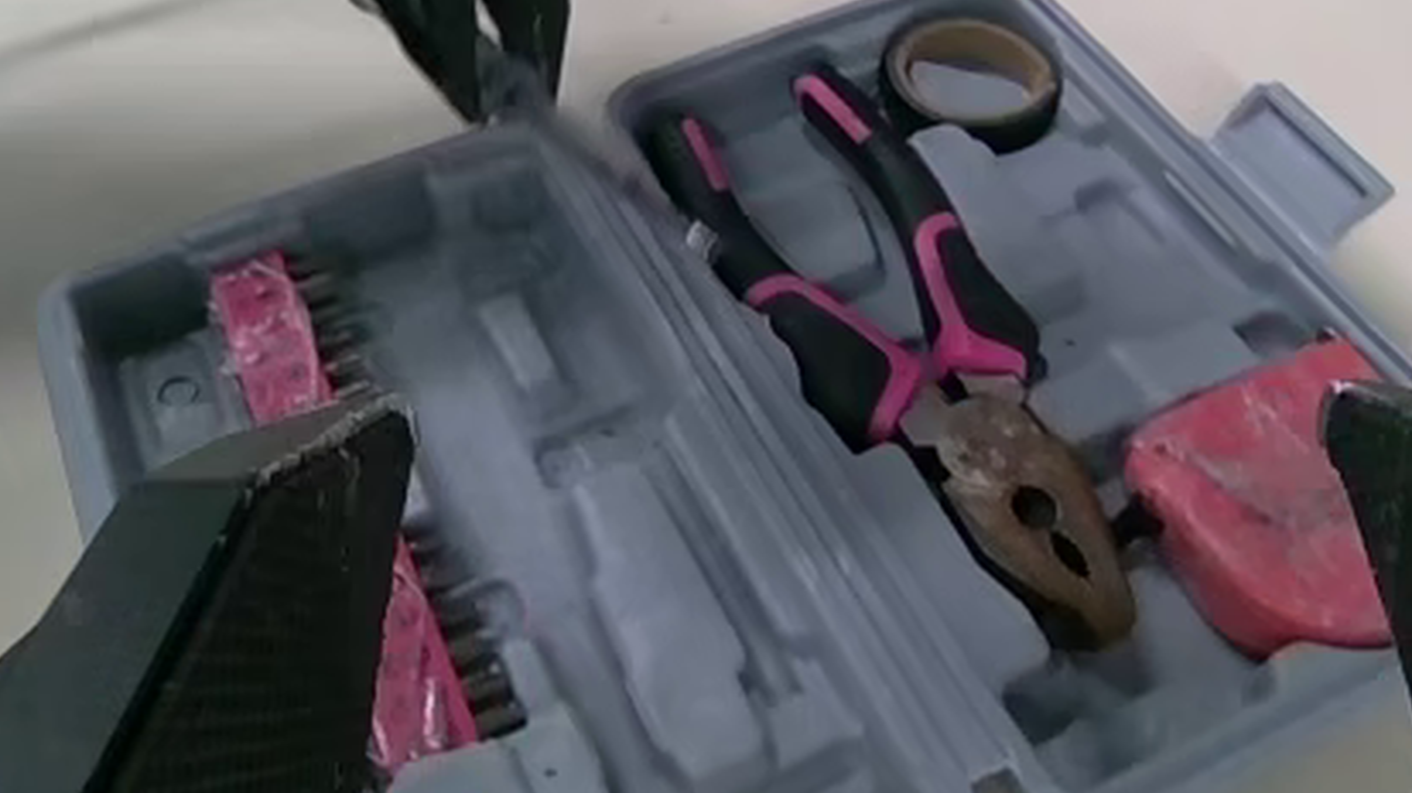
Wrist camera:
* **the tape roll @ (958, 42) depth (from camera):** 34.4 cm
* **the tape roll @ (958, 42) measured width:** 4.4 cm
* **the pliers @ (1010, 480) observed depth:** 25.8 cm
